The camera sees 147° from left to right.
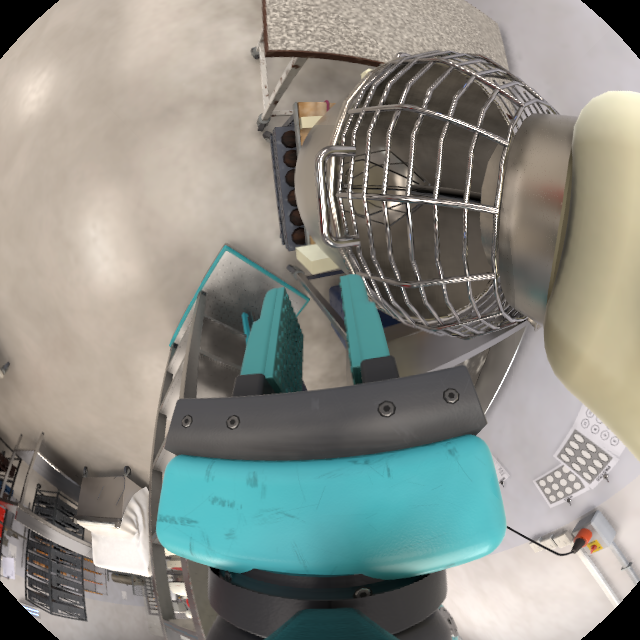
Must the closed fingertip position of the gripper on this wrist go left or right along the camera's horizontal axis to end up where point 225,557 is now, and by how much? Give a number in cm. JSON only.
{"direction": "left", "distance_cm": 2.2}

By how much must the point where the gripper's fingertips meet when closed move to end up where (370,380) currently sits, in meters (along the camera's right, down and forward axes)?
(0.015, 0.024, -0.059)

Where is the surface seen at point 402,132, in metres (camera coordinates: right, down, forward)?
(0.189, -0.429, 0.434)

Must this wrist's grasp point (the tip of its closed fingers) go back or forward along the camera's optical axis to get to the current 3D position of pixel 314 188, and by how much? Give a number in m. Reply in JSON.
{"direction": "forward", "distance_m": 0.148}

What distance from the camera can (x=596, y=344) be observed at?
0.079 m

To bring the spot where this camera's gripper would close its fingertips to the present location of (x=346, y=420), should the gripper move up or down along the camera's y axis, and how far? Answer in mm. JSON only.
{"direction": "down", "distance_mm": 31}

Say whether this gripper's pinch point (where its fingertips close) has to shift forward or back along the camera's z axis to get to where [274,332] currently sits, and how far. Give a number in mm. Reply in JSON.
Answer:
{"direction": "back", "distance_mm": 33}

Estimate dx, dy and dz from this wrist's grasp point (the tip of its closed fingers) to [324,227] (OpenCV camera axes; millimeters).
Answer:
(4, -70, 62)

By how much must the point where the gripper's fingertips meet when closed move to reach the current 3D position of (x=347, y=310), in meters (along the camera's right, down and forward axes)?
(0.011, 0.002, -0.033)

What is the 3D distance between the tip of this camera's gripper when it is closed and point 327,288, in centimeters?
143.0

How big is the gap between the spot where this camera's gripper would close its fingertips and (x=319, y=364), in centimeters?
173.7

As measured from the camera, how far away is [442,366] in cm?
59.4

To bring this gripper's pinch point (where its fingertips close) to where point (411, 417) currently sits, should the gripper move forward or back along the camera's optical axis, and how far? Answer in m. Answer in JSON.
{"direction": "back", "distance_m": 0.075}

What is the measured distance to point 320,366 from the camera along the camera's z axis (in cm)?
184.9

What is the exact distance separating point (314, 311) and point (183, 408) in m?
1.528

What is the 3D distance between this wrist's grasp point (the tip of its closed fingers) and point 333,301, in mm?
1383

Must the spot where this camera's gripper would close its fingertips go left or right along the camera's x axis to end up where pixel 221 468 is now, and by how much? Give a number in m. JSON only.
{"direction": "left", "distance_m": 0.026}

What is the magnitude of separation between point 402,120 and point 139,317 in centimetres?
153.3

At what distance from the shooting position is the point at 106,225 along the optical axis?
89.4cm

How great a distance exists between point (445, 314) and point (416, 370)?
25.0cm
